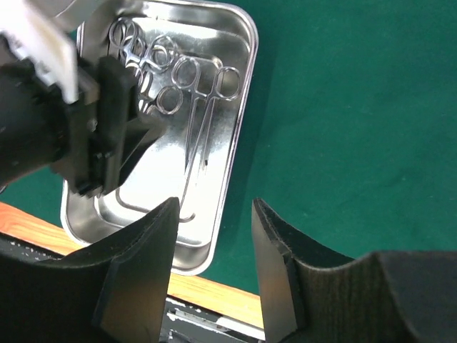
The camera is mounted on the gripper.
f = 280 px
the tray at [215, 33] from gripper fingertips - 7.4 inches
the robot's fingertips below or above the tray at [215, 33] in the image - below
